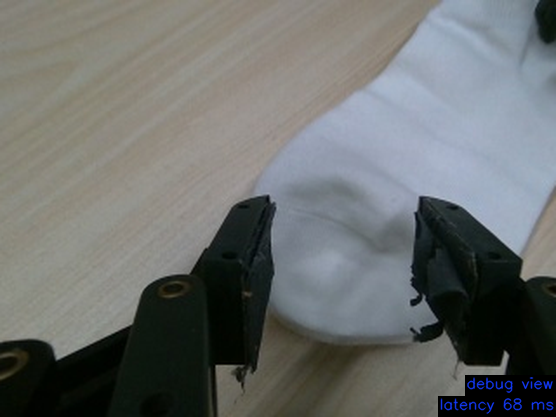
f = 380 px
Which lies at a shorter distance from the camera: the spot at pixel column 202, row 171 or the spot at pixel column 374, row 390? the spot at pixel column 374, row 390
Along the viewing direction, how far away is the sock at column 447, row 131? around 0.133 meters
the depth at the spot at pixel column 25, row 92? around 0.161 meters
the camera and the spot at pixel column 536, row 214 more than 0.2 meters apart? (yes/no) no
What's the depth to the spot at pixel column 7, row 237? around 0.134 meters
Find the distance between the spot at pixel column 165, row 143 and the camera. around 0.150 meters
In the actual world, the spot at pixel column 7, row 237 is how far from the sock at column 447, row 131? around 0.157 meters
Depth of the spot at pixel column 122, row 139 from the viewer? around 0.151 meters
